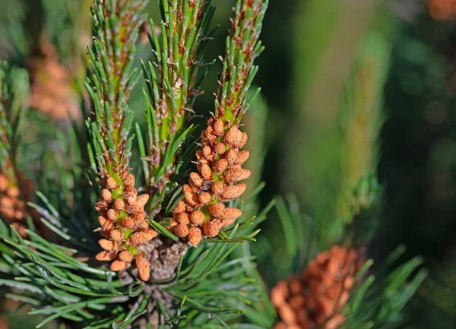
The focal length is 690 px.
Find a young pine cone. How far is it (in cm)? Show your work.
Pixel: (212, 183)
Edges: (192, 244), (232, 125)
Size in the image = sqrt((232 - 192)**2 + (244 - 125)**2) = 126 px
True size ~ 4.0 cm
Distance = focal length * true size / size in the image = 690 * 4.0 / 126 = 21.9 cm
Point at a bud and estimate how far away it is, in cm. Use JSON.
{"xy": [235, 175], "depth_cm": 21.6}
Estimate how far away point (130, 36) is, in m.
0.206
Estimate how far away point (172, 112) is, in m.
0.225
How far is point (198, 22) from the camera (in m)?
0.219
